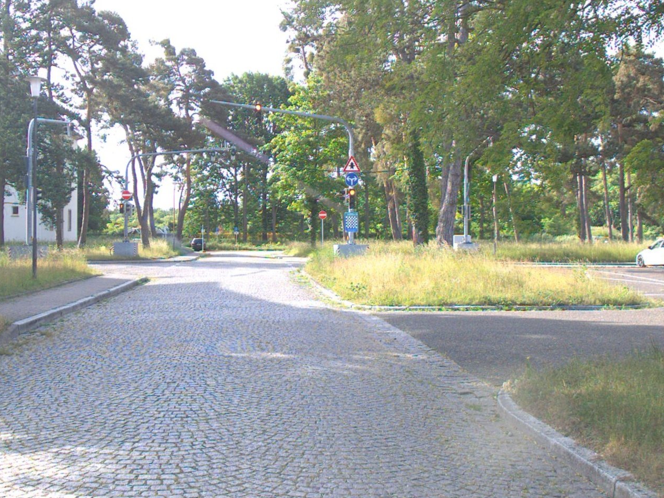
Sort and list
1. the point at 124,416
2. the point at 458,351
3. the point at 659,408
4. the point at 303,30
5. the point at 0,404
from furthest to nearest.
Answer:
1. the point at 458,351
2. the point at 303,30
3. the point at 0,404
4. the point at 124,416
5. the point at 659,408

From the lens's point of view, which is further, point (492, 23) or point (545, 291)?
point (545, 291)

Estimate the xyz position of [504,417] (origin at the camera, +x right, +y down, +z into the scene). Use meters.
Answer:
(1.55, 1.45, 7.83)

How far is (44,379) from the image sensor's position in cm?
935

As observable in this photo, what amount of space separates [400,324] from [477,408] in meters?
7.48

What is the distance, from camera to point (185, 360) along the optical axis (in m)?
10.3

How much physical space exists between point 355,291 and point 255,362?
36.5ft

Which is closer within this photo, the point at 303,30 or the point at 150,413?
the point at 150,413

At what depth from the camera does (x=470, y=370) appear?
34.5 feet

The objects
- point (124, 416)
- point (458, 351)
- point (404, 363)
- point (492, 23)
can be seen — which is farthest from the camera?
point (458, 351)

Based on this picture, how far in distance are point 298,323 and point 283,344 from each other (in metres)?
3.12

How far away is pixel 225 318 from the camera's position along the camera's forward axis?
15511 mm

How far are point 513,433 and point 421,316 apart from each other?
971 centimetres

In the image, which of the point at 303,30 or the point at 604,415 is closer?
the point at 604,415

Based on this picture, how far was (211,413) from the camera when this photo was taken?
283 inches

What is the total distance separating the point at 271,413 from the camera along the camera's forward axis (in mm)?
7124

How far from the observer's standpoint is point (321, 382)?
9.11 metres

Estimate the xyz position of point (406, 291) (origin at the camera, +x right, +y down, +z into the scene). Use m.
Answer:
(1.71, 0.95, 20.05)

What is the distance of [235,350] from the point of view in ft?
36.9

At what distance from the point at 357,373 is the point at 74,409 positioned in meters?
3.45

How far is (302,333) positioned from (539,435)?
6756 mm

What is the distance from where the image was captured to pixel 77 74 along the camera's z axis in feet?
194

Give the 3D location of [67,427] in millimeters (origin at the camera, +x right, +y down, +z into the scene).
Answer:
(-2136, 1377, 6778)
